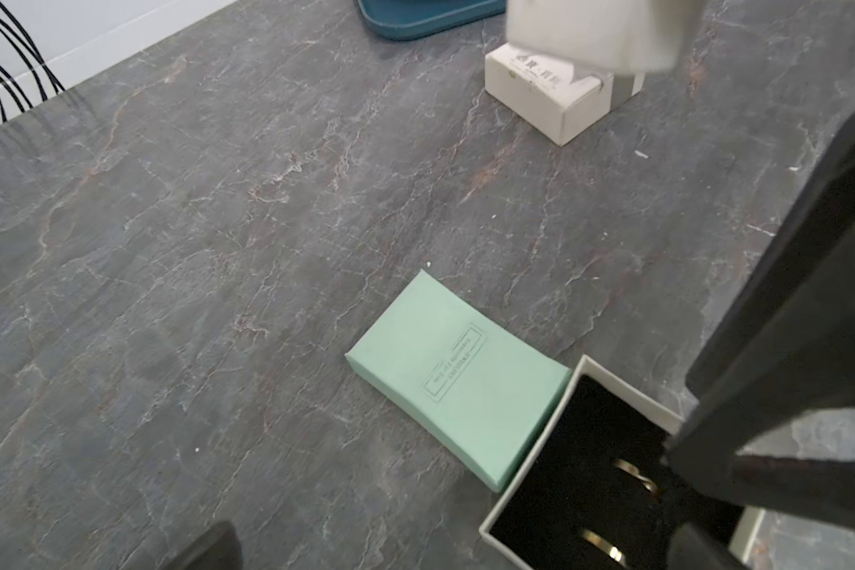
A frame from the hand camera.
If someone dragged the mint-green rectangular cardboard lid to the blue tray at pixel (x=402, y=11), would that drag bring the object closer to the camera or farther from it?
Farther

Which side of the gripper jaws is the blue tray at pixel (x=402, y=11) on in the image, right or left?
Left

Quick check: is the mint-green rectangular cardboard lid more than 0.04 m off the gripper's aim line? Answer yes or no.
No

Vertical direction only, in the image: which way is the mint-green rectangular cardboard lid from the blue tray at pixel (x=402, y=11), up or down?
Down

